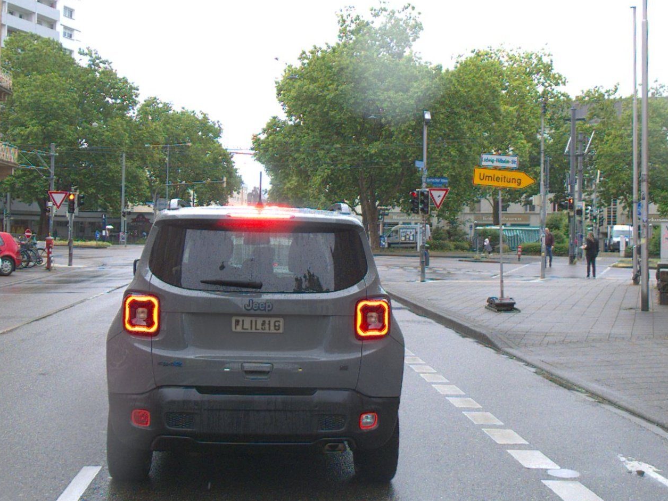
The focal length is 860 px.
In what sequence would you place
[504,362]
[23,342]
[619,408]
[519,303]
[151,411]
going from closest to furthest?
[151,411], [619,408], [504,362], [23,342], [519,303]

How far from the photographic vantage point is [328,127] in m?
77.1

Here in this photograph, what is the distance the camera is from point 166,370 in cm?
475

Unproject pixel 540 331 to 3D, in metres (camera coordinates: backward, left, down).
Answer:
(-13.31, -3.16, 1.18)

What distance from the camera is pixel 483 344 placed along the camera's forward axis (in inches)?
502

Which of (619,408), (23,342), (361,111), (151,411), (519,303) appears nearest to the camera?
(151,411)

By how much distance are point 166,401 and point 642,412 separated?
4.98 metres

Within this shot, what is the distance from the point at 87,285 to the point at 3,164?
67.7 feet

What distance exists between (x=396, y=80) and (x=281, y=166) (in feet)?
43.6

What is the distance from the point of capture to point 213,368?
465 centimetres

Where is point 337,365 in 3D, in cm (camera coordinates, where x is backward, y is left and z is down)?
(-487, -2, 62)

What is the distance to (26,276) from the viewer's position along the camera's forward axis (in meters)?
29.5

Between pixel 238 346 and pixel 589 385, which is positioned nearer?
pixel 238 346

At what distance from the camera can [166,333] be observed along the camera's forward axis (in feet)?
15.4

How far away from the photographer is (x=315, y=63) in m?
72.6

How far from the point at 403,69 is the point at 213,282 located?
73.2 meters

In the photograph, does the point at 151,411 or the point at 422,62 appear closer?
the point at 151,411

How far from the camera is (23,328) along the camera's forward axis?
13.8 m

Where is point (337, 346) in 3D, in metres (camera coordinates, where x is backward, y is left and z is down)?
(-4.78, -0.02, 0.51)

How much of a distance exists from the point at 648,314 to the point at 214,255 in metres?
12.4

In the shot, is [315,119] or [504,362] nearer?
[504,362]

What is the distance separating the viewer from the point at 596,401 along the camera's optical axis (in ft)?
28.0

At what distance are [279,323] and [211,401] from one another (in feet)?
1.79
